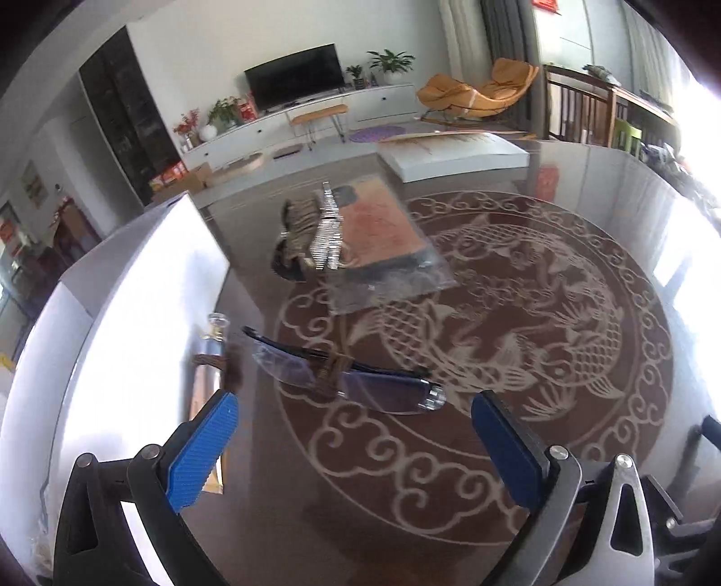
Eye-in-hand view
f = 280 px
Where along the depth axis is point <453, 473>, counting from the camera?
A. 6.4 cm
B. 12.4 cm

B

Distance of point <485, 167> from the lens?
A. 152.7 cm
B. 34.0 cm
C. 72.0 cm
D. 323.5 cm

B

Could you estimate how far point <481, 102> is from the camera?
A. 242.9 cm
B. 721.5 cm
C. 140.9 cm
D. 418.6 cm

C

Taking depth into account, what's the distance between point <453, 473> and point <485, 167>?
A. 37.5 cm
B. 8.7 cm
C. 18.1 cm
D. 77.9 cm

A

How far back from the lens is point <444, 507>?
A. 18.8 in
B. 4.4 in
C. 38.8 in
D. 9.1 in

B

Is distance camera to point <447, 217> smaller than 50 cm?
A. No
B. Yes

B

